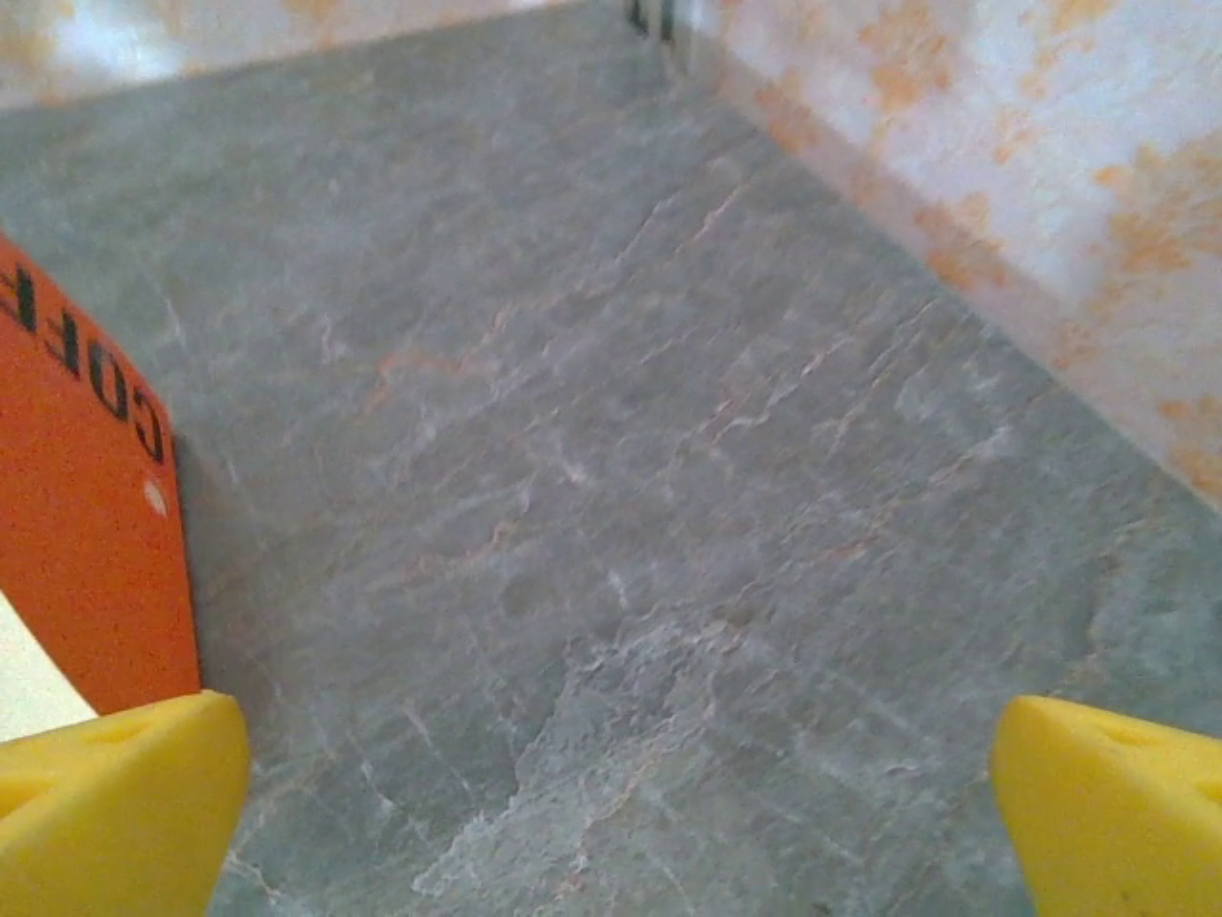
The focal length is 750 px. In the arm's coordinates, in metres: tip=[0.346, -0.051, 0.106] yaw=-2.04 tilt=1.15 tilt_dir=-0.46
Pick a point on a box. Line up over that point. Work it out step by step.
Box: at (77, 518)
Spot straight below the gripper: (632, 877)
Gap right in the picture ≈ -0.114 m
Gap up in the picture ≈ 0.055 m
Picture right, in the arm's axes = (cos(yaw), sin(yaw)) = (cos(-2.04), sin(-2.04)) = (-0.452, -0.892)
Picture up, in the arm's axes = (-sin(yaw), cos(yaw)) = (0.892, -0.452)
Move = gap right × picture right + gap up × picture up = -0.114 × (-0.452, -0.892) + 0.055 × (0.892, -0.452) = (0.101, 0.077) m
Target = tip + move = (0.346, -0.051) + (0.101, 0.077) = (0.447, 0.026) m
Length of the move = √(0.101² + 0.077²) = 0.127 m
Already lined up (within 0.02 m)? 0.127 ≥ 0.02, so no
